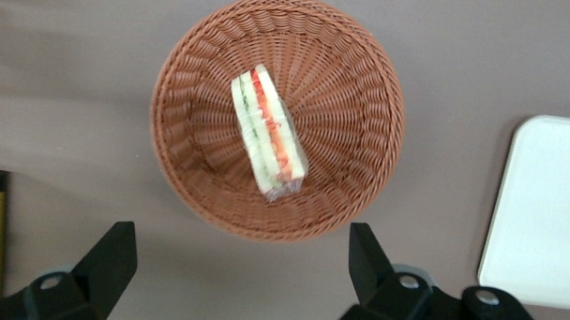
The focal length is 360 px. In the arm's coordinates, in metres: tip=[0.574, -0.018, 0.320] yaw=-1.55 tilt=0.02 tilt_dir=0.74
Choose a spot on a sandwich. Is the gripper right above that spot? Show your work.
Sandwich: at (267, 131)
Spot straight below the gripper: (262, 131)
Offset right in the image ≈ 0.006 m
Offset up in the image ≈ 0.000 m
Image right, in the arm's axes = (cos(yaw), sin(yaw)) = (cos(-1.55), sin(-1.55)) = (0.021, -1.000)
Image up, in the arm's axes = (-sin(yaw), cos(yaw)) = (1.000, 0.021)
Move = offset right · image right + offset up · image up = 0.006 · (0.021, -1.000) + 0.000 · (1.000, 0.021) = (0.000, -0.006) m
Target = tip + move = (0.574, -0.018) + (0.000, -0.006) = (0.574, -0.024) m
Distance to move = √(0.000² + (-0.006)²) = 0.006 m
Lined up (within 0.02 m)? 0.006 < 0.02, so yes
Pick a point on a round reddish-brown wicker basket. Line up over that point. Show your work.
Round reddish-brown wicker basket: at (186, 70)
Spot straight below the gripper: (262, 131)
Offset right in the image ≈ -0.091 m
Offset up in the image ≈ 0.061 m
Image right, in the arm's axes = (cos(yaw), sin(yaw)) = (cos(-1.55), sin(-1.55)) = (0.021, -1.000)
Image up, in the arm's axes = (-sin(yaw), cos(yaw)) = (1.000, 0.021)
Move = offset right · image right + offset up · image up = -0.091 · (0.021, -1.000) + 0.061 · (1.000, 0.021) = (0.059, 0.092) m
Target = tip + move = (0.574, -0.018) + (0.059, 0.092) = (0.633, 0.074) m
Distance to move = √(0.059² + 0.092²) = 0.109 m
Already lined up (within 0.02 m)? 0.109 ≥ 0.02, so no
